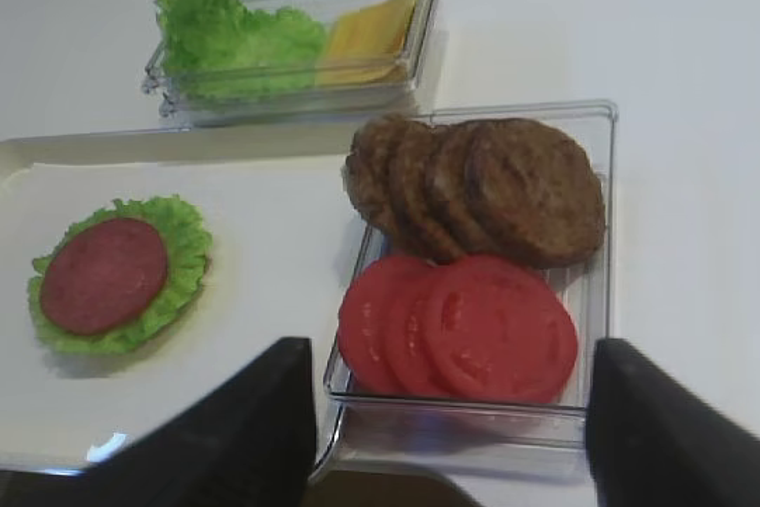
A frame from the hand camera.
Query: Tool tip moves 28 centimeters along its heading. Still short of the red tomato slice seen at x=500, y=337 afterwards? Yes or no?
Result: no
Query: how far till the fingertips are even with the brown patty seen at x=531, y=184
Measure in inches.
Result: Around 9.9 inches to go.
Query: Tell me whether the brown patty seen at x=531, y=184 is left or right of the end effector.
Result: Confirmed: right.
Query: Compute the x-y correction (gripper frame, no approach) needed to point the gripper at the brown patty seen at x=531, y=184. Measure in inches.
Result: In the gripper's frame, pointing the fingers straight at the brown patty seen at x=531, y=184 calls for a shift of 1.7 inches right and 1.5 inches down.
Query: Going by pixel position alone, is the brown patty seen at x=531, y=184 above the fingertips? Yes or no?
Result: Yes.
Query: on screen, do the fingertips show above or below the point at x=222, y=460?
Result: The fingertips appear above the point at x=222, y=460 in the frame.
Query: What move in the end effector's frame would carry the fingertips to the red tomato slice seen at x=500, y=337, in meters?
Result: The gripper should go 0.025 meters right, 0.096 meters down and 0.190 meters forward.
